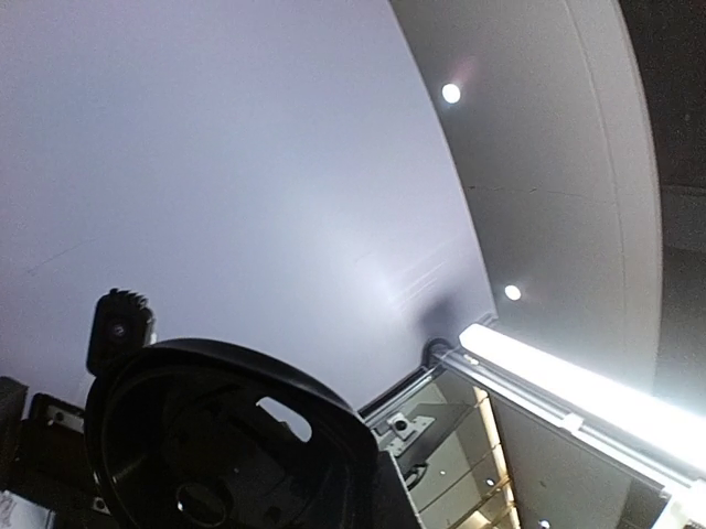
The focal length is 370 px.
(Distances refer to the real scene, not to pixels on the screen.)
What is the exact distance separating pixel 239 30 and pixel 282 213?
31.9cm

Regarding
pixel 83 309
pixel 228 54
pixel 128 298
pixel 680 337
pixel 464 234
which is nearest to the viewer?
pixel 128 298

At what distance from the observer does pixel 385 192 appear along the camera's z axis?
2.238 feet

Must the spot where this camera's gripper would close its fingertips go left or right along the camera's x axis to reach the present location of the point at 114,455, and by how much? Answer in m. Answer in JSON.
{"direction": "left", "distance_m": 0.083}

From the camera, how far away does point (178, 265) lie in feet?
1.740

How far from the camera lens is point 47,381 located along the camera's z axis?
440mm

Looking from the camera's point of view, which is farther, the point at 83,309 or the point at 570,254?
the point at 570,254

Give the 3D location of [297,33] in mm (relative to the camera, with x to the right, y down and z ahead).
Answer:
(-106, -405, 540)

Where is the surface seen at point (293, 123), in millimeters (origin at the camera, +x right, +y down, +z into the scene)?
(-108, -243, 575)

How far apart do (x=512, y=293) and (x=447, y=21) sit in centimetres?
174.4

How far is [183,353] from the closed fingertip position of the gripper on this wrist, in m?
0.057

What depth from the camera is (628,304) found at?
62.63 inches

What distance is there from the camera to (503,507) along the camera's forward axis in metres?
4.170

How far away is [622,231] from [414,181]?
1.353 metres

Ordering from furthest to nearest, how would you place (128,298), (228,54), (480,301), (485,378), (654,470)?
(480,301) > (485,378) > (228,54) > (654,470) > (128,298)

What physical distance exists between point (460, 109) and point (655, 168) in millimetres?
1126

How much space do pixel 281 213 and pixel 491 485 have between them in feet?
15.421

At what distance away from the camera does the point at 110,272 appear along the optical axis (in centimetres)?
47.9

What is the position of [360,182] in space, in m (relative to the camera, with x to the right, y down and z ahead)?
(0.001, -0.160, 0.654)

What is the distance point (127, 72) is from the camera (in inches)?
16.90

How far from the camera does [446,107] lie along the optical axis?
2031 millimetres

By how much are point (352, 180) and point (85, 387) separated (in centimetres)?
58.6

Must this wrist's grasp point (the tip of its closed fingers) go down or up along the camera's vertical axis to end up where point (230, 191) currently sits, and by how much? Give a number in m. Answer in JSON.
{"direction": "up", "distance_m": 0.179}

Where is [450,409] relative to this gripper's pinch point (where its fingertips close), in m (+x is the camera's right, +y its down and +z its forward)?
(0.195, 0.244, 0.658)

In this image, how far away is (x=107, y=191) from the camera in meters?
0.454

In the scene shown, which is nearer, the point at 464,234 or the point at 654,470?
the point at 654,470
